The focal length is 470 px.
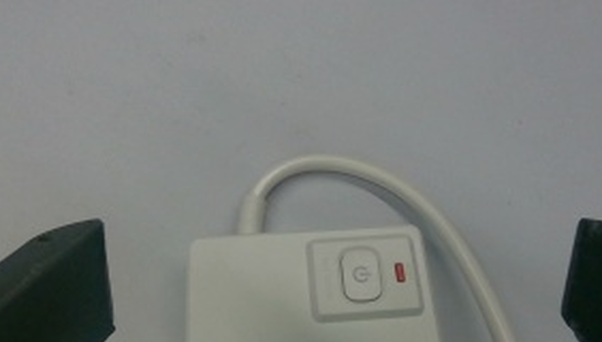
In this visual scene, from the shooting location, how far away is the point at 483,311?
160mm

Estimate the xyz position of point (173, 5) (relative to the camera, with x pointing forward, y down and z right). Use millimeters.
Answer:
(250, -87, -67)

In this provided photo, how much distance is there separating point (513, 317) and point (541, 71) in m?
0.127

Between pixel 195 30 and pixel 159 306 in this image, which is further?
pixel 195 30

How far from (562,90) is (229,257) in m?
0.183

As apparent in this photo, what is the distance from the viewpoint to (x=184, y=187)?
0.201m

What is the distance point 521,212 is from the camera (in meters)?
0.201

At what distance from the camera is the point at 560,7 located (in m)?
0.258

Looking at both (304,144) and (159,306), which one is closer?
(159,306)

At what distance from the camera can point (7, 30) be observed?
0.237 meters

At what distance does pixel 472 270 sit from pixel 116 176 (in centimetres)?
15.1

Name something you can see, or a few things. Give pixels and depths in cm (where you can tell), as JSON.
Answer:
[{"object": "switch button", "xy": [359, 276], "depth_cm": 15.7}, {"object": "red indicator light", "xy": [402, 272], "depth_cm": 15.9}, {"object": "looping white cable", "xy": [353, 167]}]

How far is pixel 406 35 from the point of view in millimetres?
246

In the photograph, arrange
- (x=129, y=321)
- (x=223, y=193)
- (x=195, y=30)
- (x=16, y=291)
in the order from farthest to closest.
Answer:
(x=195, y=30) > (x=223, y=193) > (x=129, y=321) > (x=16, y=291)

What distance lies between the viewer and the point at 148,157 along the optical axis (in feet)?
0.679

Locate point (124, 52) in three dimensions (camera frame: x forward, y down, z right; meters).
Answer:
(0.233, -0.059, -0.088)

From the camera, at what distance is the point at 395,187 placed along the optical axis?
194 mm

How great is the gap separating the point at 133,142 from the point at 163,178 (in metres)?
0.024
